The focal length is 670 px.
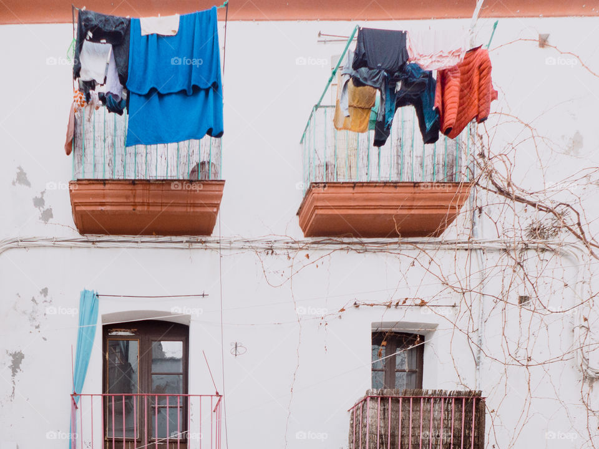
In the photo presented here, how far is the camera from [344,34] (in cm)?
789

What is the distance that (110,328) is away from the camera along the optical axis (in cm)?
768

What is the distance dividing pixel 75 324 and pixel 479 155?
15.9 feet

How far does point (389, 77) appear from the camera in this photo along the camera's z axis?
6605 millimetres

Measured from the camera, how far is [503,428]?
731 cm

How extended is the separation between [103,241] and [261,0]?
10.8 feet

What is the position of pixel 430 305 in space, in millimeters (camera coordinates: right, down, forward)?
(1456, 907, 7469)

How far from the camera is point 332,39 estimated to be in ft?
25.7

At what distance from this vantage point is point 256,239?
7.50 meters

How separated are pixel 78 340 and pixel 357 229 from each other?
128 inches

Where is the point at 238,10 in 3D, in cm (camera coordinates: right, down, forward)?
(-72, -250, 785)

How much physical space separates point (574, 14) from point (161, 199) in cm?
526

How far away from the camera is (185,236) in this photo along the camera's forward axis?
7449 mm

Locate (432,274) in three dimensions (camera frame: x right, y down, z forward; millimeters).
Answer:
(1484, 562, 7504)

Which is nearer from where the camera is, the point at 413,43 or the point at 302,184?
the point at 413,43

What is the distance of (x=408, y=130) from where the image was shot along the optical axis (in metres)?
7.43

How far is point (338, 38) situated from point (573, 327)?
423cm

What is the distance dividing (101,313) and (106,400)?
0.97m

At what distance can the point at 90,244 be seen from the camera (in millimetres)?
7375

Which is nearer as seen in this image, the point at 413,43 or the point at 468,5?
the point at 413,43
